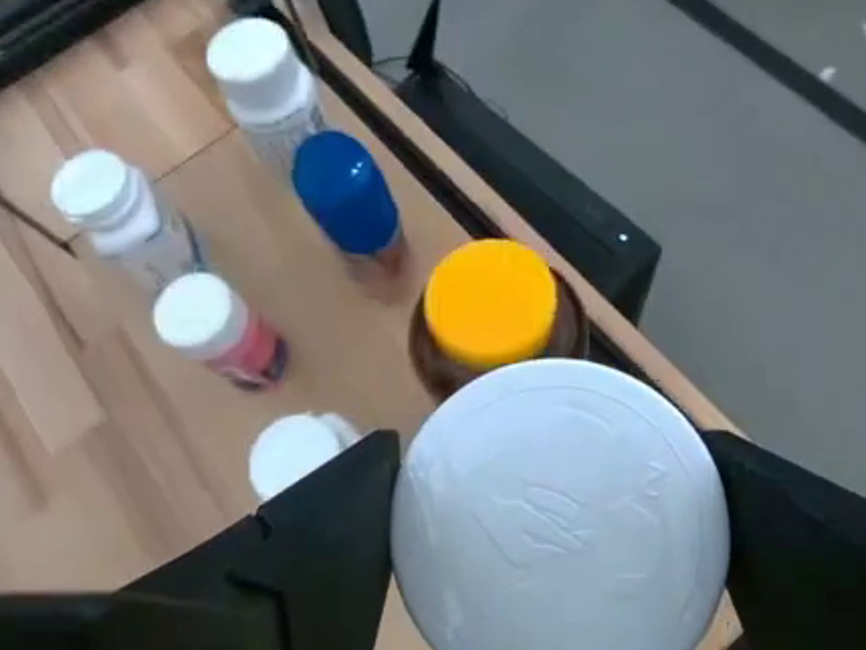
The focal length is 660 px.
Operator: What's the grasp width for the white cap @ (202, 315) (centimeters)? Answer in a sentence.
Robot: The estimated width of the white cap @ (202, 315) is 4.2 cm.
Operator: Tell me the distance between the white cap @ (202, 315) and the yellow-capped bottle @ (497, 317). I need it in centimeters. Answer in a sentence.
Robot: The segment joining the white cap @ (202, 315) and the yellow-capped bottle @ (497, 317) has a length of 15.6 cm.
